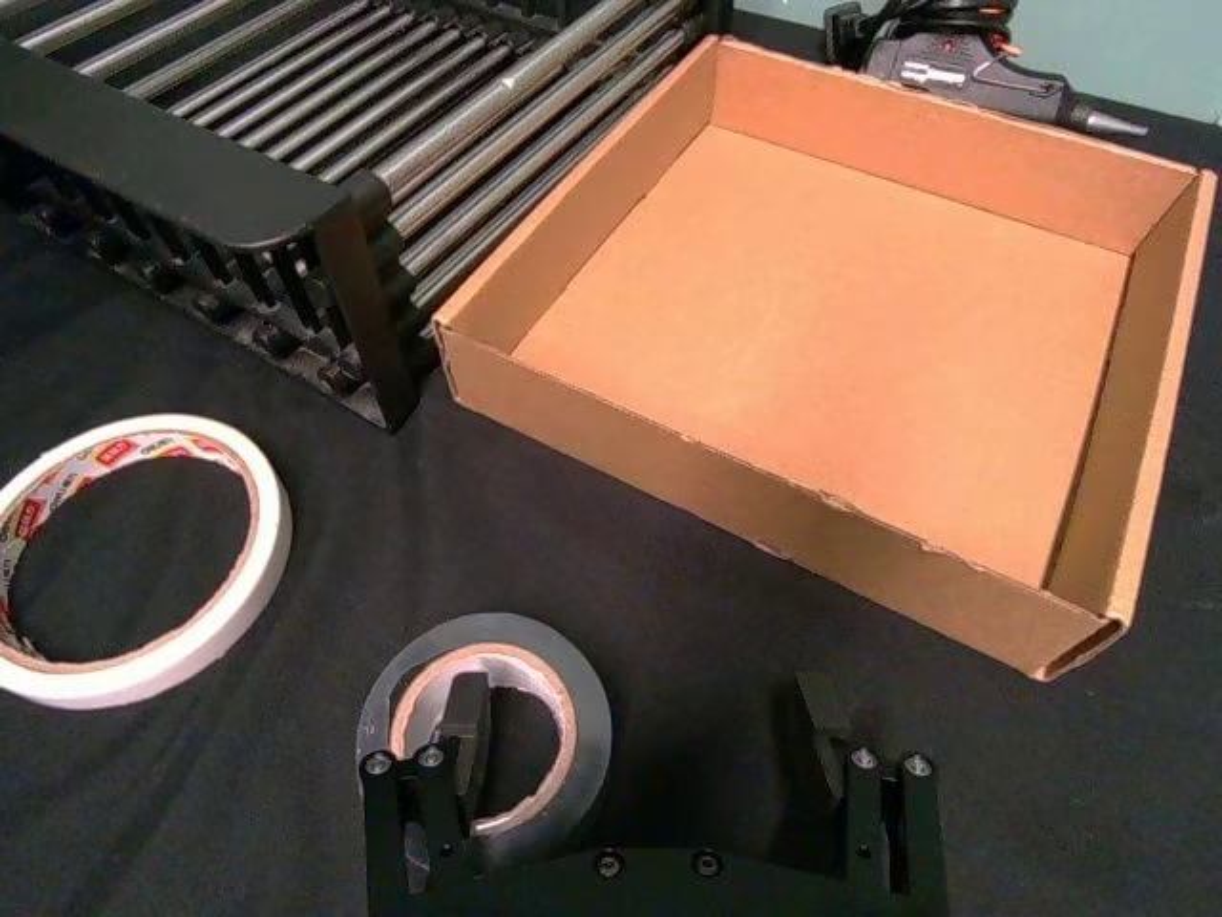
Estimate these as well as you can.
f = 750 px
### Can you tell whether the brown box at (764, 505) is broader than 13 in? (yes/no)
No

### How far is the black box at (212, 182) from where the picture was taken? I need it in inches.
It's roughly 7.4 in from the lens.

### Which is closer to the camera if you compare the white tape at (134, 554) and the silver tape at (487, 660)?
the silver tape

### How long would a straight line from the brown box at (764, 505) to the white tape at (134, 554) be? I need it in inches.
Estimated: 7.5 in.

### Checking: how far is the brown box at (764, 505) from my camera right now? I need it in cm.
That's 20.8 cm.

